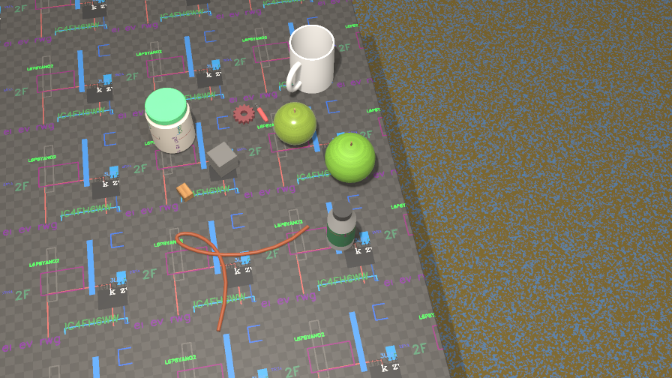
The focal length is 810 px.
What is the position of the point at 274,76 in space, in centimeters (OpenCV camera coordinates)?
(-11.2, -20.5, 146.9)

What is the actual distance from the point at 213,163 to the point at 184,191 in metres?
0.068

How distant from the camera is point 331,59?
139.7 cm

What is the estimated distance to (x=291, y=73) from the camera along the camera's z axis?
4.509 feet

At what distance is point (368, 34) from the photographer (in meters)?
2.655

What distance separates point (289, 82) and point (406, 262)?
36.7 centimetres

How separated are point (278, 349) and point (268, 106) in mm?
446

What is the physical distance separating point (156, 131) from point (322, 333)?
0.427 m

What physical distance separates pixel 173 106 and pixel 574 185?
1.463 m

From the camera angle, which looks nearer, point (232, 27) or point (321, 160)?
point (321, 160)

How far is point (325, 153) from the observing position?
1333mm

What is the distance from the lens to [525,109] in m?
2.526

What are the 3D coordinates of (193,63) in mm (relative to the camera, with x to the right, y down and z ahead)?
(-260, -230, 1478)

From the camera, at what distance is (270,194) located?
1350 mm

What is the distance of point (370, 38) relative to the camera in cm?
264.8

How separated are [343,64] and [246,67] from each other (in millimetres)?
177

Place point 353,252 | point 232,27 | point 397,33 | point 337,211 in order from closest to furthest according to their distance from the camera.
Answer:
point 337,211, point 353,252, point 232,27, point 397,33

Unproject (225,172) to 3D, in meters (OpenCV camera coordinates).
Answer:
(-0.186, -0.027, 1.359)

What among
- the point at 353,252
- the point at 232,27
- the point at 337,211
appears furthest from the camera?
the point at 232,27

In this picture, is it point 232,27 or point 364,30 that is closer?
point 232,27

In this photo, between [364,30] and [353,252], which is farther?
[364,30]

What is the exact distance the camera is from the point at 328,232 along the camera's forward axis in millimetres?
1275

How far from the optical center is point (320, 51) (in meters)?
1.460
